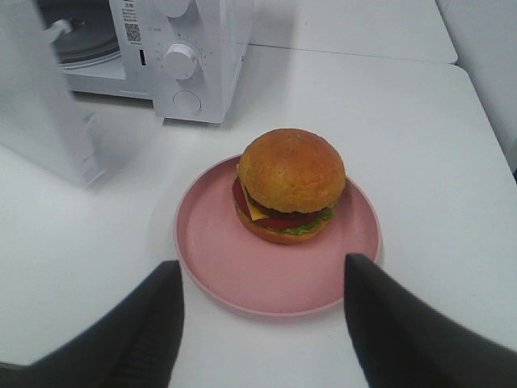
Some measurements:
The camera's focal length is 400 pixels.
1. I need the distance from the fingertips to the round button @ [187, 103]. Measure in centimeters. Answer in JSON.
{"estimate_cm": 42.5}
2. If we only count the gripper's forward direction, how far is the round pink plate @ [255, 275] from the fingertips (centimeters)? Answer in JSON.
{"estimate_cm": 23.4}
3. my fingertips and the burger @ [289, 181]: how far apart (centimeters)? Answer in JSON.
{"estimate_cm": 25.0}
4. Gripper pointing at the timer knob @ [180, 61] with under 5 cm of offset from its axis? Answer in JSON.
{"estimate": false}
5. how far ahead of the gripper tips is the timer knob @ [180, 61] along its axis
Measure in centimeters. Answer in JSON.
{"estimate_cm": 37.0}
